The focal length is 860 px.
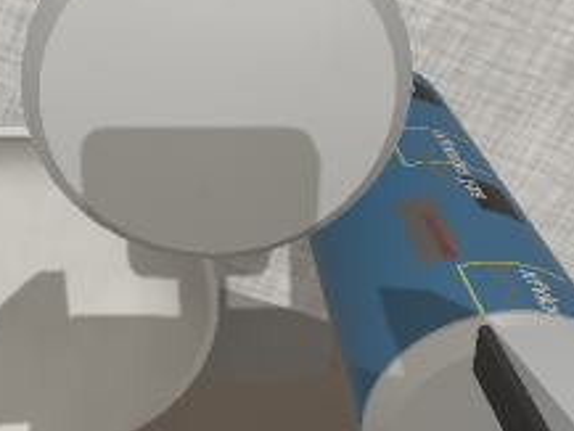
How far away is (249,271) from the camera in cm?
31.2

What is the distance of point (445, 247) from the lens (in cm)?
18.3

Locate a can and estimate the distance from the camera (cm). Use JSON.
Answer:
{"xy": [212, 54], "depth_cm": 15.2}

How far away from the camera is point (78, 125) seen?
0.513 feet

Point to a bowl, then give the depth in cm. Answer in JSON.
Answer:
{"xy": [6, 300], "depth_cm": 30.2}

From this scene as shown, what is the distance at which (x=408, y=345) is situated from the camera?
167 mm

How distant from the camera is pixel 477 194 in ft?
0.666

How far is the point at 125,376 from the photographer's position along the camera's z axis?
12.11 inches

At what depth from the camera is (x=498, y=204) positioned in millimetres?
202
